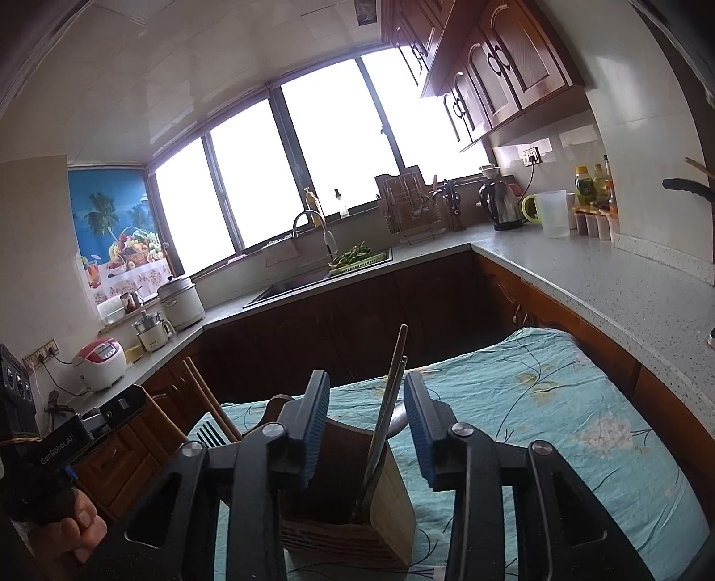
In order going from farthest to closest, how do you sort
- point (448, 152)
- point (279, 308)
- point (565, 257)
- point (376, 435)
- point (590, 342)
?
point (448, 152)
point (279, 308)
point (565, 257)
point (590, 342)
point (376, 435)

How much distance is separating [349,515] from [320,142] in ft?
6.05

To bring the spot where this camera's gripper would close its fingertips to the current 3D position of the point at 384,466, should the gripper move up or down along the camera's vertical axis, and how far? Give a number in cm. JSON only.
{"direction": "down", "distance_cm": 6.4}

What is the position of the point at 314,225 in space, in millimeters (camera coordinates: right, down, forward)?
(-281, -470, 1541)

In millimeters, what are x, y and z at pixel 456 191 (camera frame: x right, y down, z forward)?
(512, -630, 1354)

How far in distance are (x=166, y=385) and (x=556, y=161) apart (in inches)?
75.72

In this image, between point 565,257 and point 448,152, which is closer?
point 565,257

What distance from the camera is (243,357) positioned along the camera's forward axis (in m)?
1.28

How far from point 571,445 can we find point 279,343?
120.6 cm

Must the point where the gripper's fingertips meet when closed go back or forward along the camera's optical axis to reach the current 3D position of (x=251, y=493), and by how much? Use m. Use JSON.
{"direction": "back", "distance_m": 0.079}

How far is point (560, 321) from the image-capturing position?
45.2 cm

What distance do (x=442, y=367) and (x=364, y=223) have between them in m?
1.26

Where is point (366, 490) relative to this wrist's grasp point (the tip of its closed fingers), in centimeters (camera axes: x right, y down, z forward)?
(0.1, 7.1, 0.6)

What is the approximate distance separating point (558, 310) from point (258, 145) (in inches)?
75.91

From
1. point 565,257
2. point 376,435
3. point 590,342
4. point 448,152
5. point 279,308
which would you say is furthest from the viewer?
point 448,152

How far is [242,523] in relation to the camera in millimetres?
42

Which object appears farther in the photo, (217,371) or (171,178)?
(171,178)

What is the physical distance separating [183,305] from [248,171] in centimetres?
100.6

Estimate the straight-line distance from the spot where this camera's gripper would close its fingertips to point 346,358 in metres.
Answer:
1.11

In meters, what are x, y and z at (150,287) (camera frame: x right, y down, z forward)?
(-1.519, -0.133, 1.541)

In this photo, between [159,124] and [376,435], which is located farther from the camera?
[159,124]

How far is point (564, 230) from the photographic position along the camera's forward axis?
68.3cm

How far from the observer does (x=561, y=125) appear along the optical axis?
692 mm

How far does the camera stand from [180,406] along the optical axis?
0.95 metres

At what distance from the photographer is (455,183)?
1.44 meters

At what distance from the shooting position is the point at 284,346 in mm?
1241

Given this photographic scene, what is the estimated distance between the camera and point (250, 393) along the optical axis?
4.411 ft
